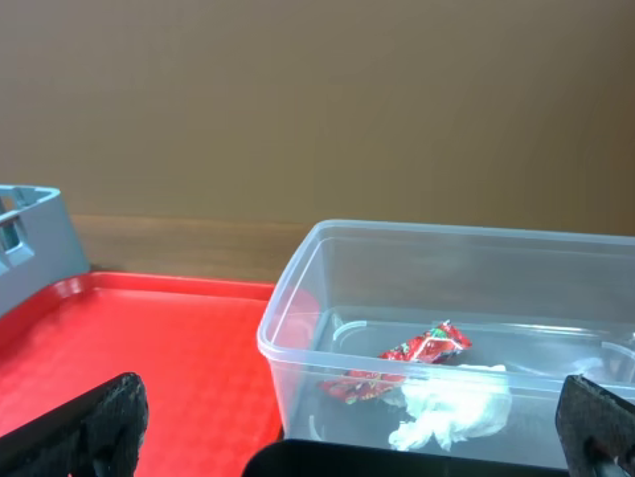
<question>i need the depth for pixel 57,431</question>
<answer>7 centimeters</answer>
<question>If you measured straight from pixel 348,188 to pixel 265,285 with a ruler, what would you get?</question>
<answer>21 centimeters</answer>
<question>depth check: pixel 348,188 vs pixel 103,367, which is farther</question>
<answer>pixel 348,188</answer>
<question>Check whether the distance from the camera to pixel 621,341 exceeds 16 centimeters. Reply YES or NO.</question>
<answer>YES</answer>
